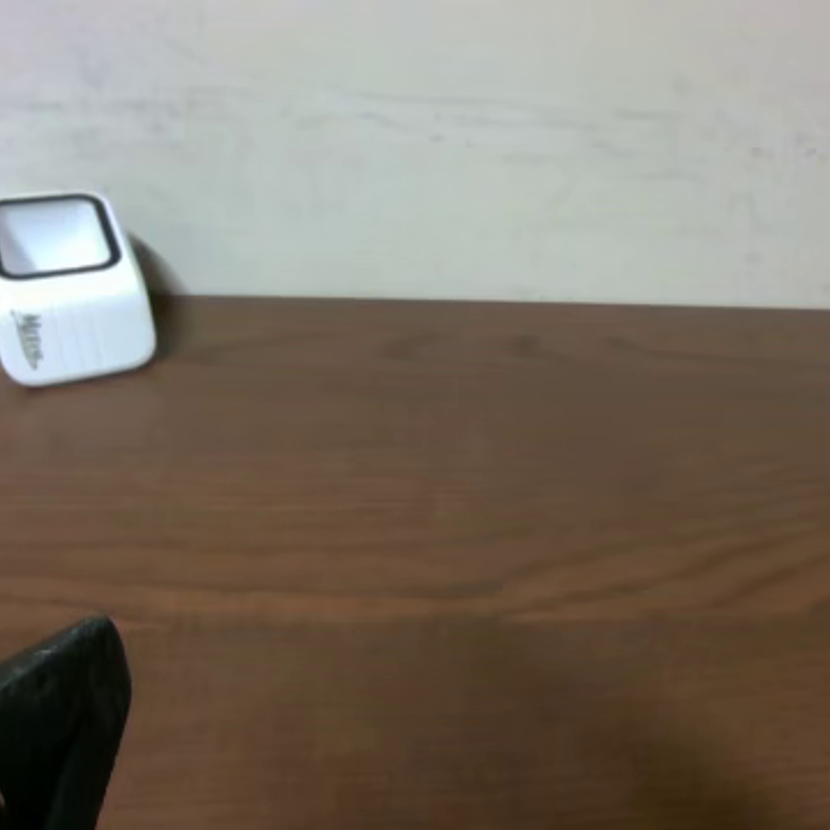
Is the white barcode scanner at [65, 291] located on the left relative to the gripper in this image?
yes
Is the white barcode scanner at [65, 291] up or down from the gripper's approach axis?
down
